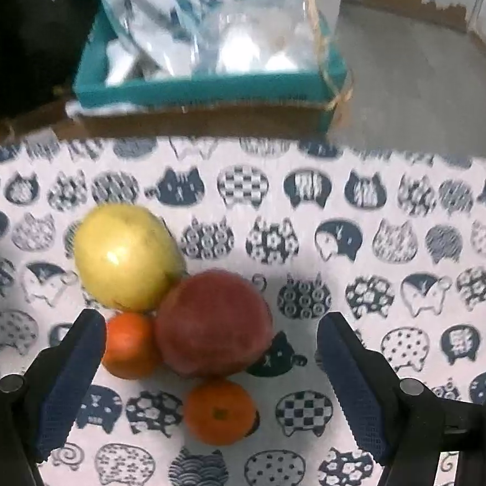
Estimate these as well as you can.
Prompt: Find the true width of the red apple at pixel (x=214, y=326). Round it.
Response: 7cm

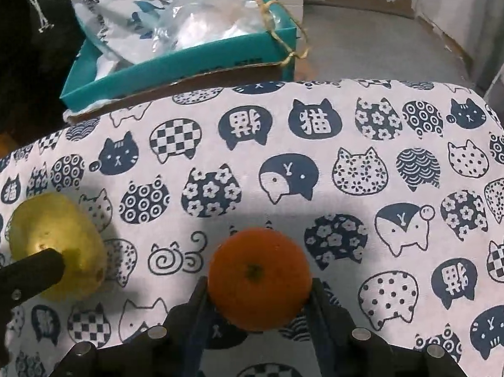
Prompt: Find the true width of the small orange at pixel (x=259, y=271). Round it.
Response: 4cm

